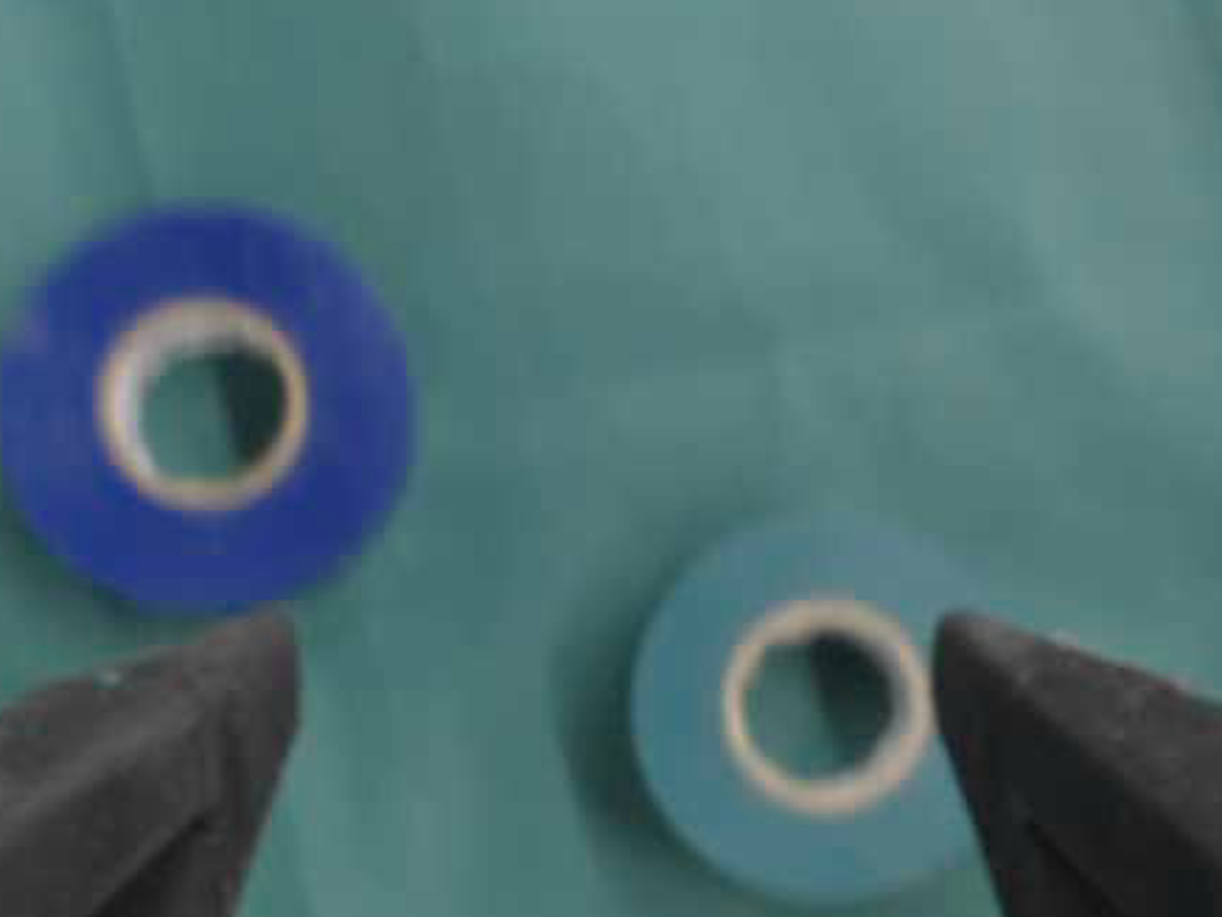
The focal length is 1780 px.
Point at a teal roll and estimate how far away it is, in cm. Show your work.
Location: (845, 837)
Edges: (796, 900), (809, 516)
Size in pixels = sqrt((809 - 796)^2 + (900 - 516)^2) = 384 px
Real size: about 7.3 cm
Depth = focal length * real size / size in pixels = 1780 * 7.3 / 384 = 33.8 cm
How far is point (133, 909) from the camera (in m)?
0.140
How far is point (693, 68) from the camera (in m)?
0.356
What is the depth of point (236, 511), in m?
0.326
